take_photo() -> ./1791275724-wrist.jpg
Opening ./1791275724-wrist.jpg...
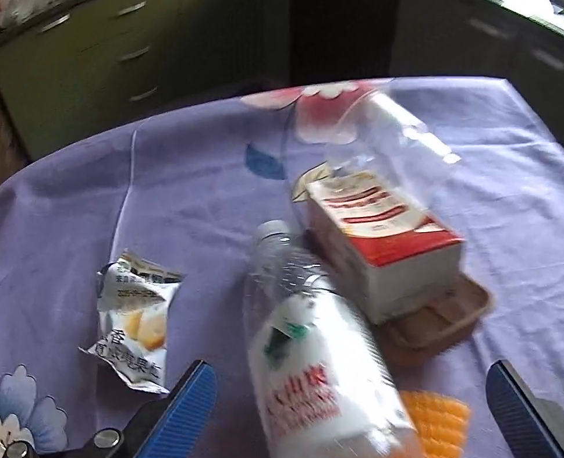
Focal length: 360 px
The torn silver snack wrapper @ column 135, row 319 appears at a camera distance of 193 mm.
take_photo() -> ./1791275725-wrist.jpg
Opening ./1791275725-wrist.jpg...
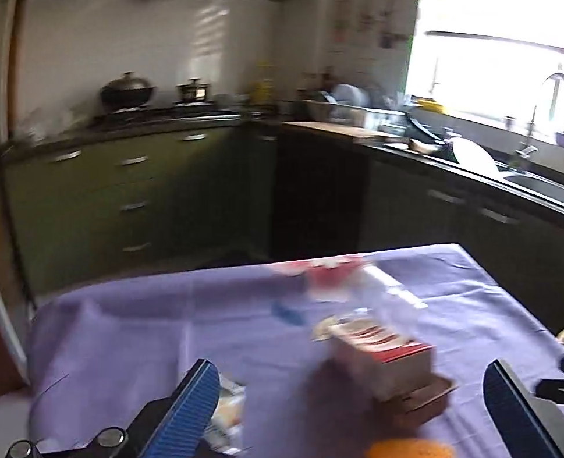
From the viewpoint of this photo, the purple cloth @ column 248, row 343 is 377 mm away.
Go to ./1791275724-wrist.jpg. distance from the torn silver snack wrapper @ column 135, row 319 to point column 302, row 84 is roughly 1543 mm
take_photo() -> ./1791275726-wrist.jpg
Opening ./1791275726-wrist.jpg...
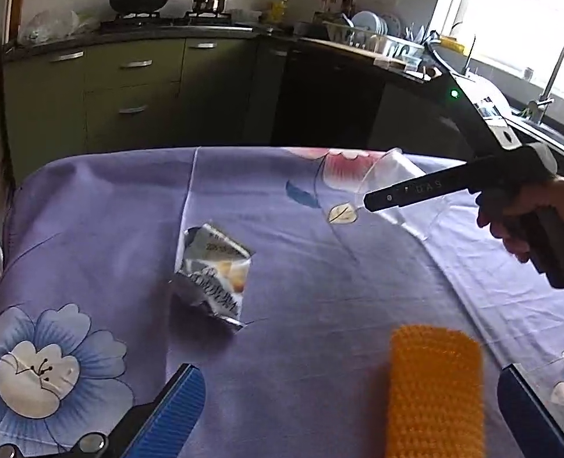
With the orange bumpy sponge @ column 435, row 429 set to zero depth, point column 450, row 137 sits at 793 mm.
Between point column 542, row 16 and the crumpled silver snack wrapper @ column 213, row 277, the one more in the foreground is the crumpled silver snack wrapper @ column 213, row 277.
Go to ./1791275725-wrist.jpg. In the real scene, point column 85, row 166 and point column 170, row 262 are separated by 696 mm, point to point.
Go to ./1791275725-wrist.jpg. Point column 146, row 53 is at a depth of 1854 mm.
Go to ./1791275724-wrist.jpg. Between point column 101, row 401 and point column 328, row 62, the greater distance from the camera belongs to point column 328, row 62.
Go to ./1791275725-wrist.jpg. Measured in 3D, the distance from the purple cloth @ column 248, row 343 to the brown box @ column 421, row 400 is 195 mm.
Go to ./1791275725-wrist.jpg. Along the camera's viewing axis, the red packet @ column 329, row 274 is 490 mm out.
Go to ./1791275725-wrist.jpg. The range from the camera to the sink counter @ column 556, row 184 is 994 mm.
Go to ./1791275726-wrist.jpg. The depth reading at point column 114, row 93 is 1445 mm.
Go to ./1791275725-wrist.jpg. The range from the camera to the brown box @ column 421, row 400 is 254 mm.
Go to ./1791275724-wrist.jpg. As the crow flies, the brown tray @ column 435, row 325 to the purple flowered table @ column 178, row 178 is 241 mm.
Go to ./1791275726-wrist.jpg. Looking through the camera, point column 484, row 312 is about 280 mm away.
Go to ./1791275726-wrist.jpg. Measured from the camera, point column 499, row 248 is 379 mm away.
